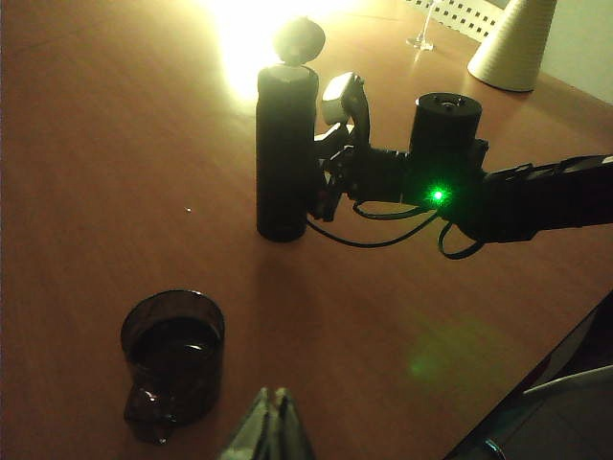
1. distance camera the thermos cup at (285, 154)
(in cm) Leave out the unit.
46
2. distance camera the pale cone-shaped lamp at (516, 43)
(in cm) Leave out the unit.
99
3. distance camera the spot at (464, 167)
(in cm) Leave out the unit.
43
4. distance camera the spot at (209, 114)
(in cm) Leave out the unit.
78
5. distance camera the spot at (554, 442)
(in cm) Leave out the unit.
128
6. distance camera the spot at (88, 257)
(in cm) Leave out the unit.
51
